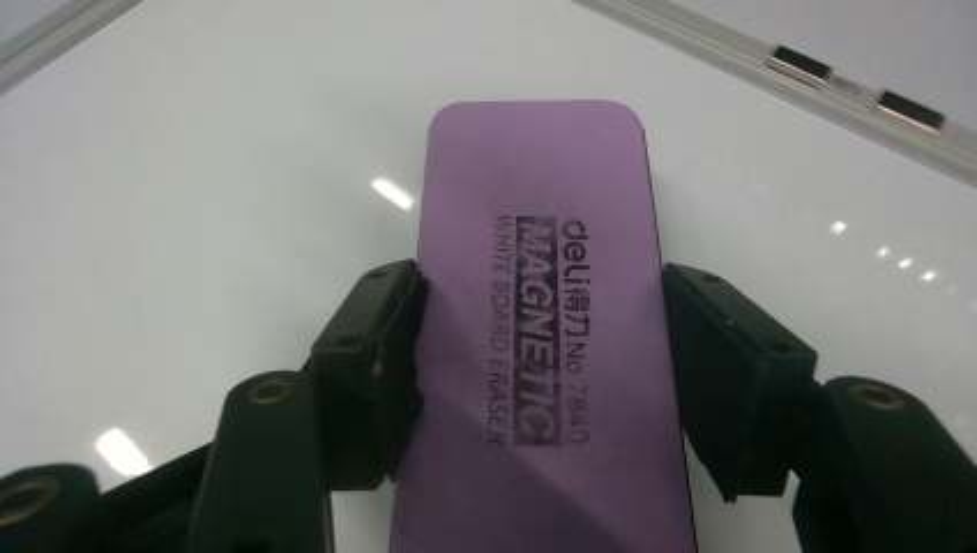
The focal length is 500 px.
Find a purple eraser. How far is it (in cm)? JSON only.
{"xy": [544, 466], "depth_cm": 7.7}
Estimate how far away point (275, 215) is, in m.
0.14
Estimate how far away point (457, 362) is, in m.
0.08
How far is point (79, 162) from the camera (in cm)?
14.9
